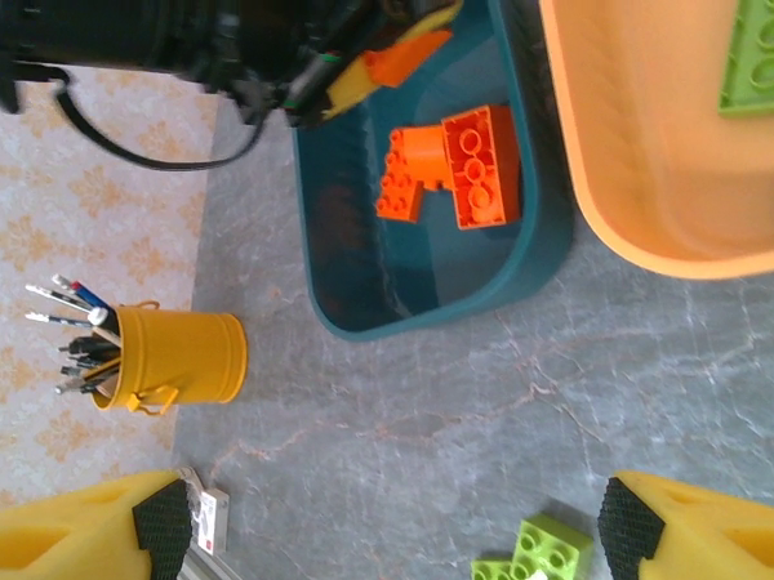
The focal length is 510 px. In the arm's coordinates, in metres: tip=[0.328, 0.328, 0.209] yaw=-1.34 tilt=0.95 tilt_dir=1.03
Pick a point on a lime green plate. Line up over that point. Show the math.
Lime green plate: at (763, 50)
Spot straight below the gripper: (691, 427)
Offset right in the picture ≈ 0.044 m
Offset up in the picture ≈ 0.156 m
Picture right, in the arm's axes = (cos(yaw), sin(yaw)) = (cos(-1.34), sin(-1.34)) = (0.229, -0.973)
Picture up, in the arm's axes = (-sin(yaw), cos(yaw)) = (0.973, 0.229)
Move = offset right × picture right + offset up × picture up = 0.044 × (0.229, -0.973) + 0.156 × (0.973, 0.229) = (0.162, -0.007) m
Target = tip + move = (0.328, 0.328) + (0.162, -0.007) = (0.490, 0.321) m
Length of the move = √(0.162² + (-0.007)²) = 0.162 m
Lined up before the move (within 0.02 m)? 0.162 ≥ 0.02, so no
